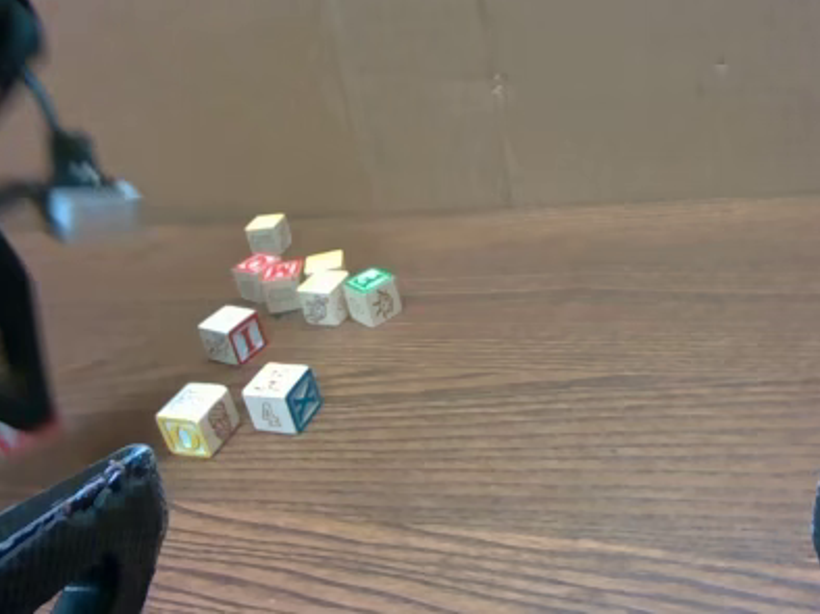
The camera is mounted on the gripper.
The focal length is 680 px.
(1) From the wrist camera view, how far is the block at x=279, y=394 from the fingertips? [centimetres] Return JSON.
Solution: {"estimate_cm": 32.5}
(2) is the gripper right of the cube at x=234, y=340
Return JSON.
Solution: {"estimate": true}
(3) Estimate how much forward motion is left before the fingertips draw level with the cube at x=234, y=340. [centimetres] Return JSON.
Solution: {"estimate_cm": 32.5}
